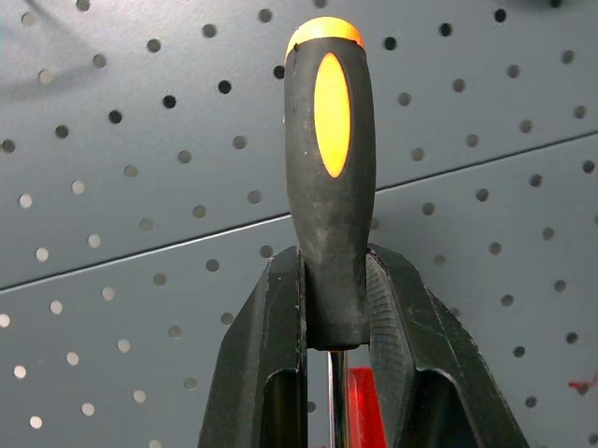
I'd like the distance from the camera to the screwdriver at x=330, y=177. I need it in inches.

approx. 3.5 inches

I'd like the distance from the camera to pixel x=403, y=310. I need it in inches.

approx. 2.7 inches

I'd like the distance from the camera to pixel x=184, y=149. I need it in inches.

approx. 8.0 inches

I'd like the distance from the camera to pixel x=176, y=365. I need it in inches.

approx. 8.3 inches

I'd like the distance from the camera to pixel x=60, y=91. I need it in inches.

approx. 8.0 inches

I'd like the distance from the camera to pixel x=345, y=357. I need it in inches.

approx. 3.7 inches

